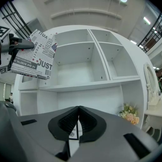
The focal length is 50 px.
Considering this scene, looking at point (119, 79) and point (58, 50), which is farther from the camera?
point (58, 50)

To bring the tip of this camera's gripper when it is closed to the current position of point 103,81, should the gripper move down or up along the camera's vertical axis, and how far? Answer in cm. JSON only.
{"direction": "up", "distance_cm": 5.4}

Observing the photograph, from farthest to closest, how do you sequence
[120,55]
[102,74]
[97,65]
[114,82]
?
[120,55], [97,65], [102,74], [114,82]

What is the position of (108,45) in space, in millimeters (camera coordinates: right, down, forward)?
(240, -304, 322)

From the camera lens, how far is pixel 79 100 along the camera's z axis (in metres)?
0.426

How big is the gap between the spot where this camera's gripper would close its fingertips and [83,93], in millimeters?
345

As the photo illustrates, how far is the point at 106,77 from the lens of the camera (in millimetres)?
233

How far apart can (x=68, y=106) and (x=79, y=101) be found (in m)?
0.118

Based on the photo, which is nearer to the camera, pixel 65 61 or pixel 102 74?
pixel 102 74

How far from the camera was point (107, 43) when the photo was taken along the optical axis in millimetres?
304

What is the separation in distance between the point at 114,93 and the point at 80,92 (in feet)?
1.138

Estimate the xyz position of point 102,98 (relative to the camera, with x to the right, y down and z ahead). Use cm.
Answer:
(21.0, 16.9, 42.4)

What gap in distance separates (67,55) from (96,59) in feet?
0.849

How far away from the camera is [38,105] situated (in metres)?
0.202

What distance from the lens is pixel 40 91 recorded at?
0.782ft

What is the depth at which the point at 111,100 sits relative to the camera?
0.414m

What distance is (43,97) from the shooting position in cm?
25.1

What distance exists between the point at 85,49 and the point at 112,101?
0.549m

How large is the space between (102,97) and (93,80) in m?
0.190

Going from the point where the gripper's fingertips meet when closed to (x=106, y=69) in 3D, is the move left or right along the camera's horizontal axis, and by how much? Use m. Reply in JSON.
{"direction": "right", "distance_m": 0.150}

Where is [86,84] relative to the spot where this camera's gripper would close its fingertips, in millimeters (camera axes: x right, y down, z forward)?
(34, -36, 116)

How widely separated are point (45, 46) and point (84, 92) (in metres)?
0.451

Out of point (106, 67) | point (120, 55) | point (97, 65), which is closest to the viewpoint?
point (106, 67)

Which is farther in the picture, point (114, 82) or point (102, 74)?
point (102, 74)

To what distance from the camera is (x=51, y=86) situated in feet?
0.748

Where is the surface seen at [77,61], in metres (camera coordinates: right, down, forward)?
(-0.033, -0.220, 0.509)

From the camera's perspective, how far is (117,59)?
1.416ft
